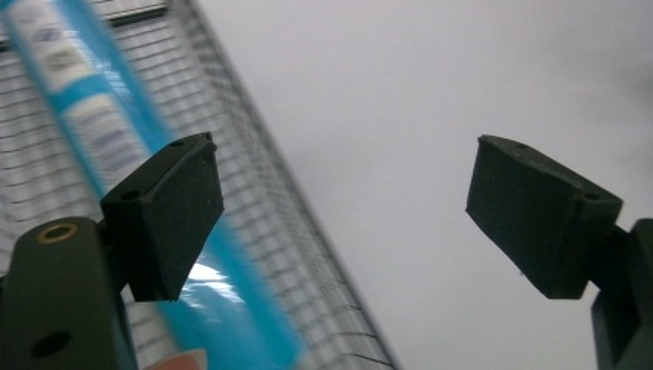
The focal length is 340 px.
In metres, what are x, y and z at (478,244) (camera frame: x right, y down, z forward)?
(0.116, 0.045, 0.255)

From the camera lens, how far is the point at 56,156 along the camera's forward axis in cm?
23.2

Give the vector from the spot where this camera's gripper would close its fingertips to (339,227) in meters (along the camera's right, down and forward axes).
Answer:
(0.004, 0.035, 0.132)

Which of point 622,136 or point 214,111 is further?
point 622,136

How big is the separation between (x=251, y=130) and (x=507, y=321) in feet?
0.762

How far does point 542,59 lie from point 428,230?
258 millimetres

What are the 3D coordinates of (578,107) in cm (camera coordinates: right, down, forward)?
(25.8, -8.0, 34.0)

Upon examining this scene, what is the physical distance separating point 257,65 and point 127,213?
9.66 inches

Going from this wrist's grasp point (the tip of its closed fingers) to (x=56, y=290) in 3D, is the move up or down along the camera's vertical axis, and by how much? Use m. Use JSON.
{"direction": "down", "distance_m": 0.022}

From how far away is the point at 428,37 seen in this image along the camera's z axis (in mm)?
343

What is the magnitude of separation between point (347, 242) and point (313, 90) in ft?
0.442

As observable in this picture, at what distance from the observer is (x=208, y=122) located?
0.833ft

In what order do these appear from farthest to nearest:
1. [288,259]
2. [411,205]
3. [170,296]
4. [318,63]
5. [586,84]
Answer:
[586,84]
[318,63]
[411,205]
[288,259]
[170,296]

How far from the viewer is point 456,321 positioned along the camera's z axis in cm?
22.7

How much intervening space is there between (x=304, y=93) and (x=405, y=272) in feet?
0.542

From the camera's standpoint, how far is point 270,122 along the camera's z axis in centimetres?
26.5

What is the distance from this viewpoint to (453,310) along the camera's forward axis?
229 mm

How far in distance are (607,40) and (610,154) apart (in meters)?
0.174

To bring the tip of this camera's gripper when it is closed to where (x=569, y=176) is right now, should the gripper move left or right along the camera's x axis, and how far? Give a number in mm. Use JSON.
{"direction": "right", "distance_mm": 50}

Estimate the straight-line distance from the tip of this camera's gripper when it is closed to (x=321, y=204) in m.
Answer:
0.139

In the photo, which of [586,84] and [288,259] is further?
[586,84]

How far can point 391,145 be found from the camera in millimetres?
278

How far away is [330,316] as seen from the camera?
21.3 centimetres

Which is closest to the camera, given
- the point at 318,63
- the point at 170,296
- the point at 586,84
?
the point at 170,296

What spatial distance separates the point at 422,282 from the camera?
234 mm

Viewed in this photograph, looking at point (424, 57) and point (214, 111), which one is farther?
point (424, 57)

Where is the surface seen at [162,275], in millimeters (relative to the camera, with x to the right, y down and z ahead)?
(-36, 20, 73)
